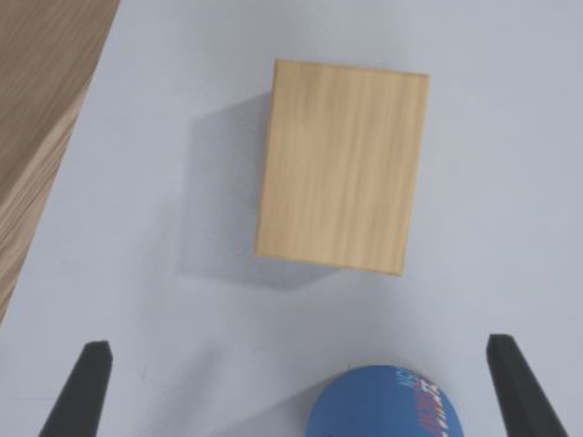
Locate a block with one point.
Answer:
(340, 165)

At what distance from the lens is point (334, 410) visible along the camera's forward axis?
227 millimetres

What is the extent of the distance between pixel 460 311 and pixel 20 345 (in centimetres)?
19.9

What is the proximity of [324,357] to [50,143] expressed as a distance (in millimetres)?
153

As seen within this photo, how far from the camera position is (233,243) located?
0.871 feet

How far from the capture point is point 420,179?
0.252 meters

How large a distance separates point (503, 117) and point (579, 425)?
0.430 ft

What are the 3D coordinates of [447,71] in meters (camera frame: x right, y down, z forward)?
(0.062, -0.059, 0.246)

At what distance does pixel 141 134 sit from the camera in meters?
0.266

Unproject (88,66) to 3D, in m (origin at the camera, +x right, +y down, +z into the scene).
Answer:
(-0.348, -0.261, 1.055)

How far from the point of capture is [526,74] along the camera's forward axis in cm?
24.2

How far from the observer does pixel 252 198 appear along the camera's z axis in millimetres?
262

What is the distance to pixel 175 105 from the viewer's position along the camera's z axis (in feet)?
0.861

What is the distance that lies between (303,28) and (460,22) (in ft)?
0.206

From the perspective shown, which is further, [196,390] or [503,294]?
[196,390]

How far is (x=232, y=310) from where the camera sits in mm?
269
